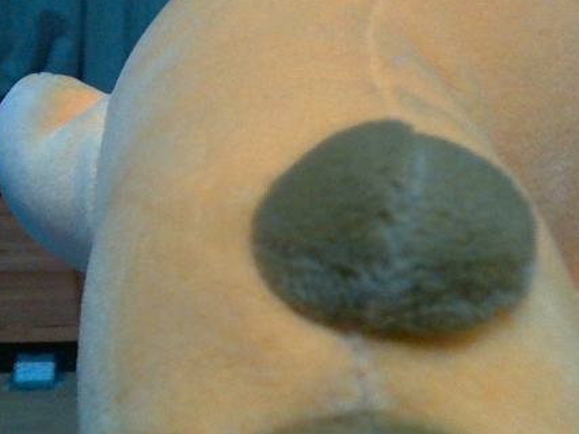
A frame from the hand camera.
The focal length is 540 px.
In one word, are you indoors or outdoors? Indoors
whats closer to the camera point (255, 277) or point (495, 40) Point (255, 277)
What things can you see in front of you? I see a large orange-yellow plush toy with dark fuzzy patches, a small light-blue object and some teal fabric behind it.
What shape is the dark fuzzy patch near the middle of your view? It is a rounded oval.
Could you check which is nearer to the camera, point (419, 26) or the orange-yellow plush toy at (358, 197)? The orange-yellow plush toy at (358, 197)
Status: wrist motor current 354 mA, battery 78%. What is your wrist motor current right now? 354 mA
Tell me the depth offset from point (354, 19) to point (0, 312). 36.3 inches
